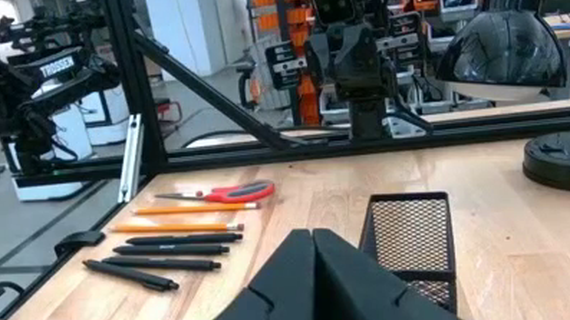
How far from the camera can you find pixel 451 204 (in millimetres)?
525

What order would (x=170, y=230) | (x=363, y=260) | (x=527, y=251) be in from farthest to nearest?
(x=170, y=230) > (x=527, y=251) > (x=363, y=260)

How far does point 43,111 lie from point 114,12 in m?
0.240

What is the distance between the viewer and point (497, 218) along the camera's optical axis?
48.1 cm

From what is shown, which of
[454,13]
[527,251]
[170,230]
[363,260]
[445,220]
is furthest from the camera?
[454,13]

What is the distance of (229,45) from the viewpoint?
506.0 cm

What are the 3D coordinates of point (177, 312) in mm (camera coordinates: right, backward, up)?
(-96, -404, -135)

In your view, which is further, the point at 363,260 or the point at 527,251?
the point at 527,251

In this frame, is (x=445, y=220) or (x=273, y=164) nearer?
(x=445, y=220)

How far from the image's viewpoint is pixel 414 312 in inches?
2.61

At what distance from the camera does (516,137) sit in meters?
0.684

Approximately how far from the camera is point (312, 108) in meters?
2.666

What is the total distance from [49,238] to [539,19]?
2.728 metres

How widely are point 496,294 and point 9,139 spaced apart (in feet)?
2.554

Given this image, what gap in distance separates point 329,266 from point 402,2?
7.292 ft

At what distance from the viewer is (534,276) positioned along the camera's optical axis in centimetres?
38.6

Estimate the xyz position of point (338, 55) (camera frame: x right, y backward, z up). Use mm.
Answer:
(57, -517, 115)

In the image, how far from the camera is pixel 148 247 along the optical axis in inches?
20.49

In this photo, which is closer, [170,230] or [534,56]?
[534,56]

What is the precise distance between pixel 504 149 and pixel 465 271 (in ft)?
1.012

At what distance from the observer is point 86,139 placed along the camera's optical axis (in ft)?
11.239

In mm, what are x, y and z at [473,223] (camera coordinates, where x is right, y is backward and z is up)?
(190, -478, -64)

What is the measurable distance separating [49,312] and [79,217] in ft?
8.764
